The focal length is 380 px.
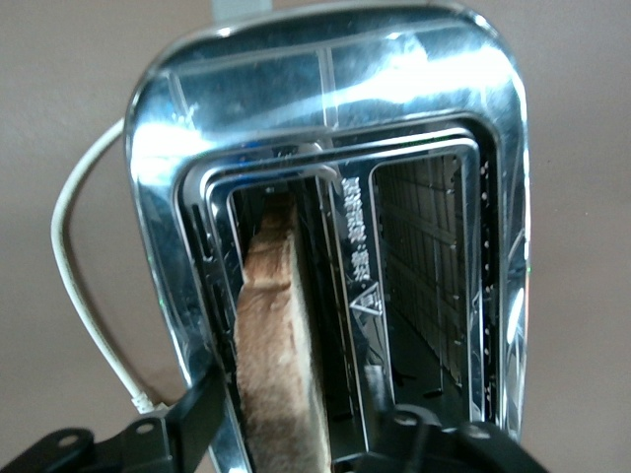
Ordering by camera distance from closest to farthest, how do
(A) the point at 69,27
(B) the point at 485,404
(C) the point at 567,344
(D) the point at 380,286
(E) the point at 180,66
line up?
(E) the point at 180,66, (D) the point at 380,286, (B) the point at 485,404, (A) the point at 69,27, (C) the point at 567,344

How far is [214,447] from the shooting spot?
166 mm

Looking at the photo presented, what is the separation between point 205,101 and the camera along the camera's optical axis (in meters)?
0.123

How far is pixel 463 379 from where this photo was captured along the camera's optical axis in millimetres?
176

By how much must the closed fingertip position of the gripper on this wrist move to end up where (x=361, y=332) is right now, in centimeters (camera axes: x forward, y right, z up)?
(-0.9, 2.8, 2.5)

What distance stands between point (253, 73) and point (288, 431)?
0.363 feet

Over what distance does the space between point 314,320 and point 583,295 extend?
0.358 meters

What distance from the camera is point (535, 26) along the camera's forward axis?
313 mm

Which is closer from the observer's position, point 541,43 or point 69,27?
point 69,27

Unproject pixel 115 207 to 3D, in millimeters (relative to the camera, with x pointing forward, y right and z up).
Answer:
(297, -158, 26)

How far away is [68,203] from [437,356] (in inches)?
11.19

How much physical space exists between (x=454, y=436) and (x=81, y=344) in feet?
1.055

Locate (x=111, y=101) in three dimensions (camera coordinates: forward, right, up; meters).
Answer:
(0.277, -0.151, 0.101)

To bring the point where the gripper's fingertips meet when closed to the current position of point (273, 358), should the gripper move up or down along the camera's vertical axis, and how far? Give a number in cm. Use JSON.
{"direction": "up", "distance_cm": 2.8}

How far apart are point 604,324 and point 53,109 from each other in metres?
0.551

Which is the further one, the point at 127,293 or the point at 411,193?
the point at 127,293

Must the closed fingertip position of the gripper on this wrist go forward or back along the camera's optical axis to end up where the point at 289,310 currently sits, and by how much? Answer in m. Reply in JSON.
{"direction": "back", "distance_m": 0.045}

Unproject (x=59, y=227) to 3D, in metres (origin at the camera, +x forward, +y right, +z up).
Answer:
(0.293, -0.200, 0.011)

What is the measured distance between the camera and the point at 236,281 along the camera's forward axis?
0.141 metres

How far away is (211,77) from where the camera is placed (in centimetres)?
12.1

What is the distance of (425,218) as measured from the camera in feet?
0.596

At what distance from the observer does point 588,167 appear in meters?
0.355

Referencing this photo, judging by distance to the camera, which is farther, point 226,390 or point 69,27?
point 69,27

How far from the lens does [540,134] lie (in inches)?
13.36

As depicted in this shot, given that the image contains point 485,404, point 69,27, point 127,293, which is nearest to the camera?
point 485,404

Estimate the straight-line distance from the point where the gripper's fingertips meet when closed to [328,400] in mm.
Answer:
20

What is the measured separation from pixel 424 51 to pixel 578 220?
328 millimetres
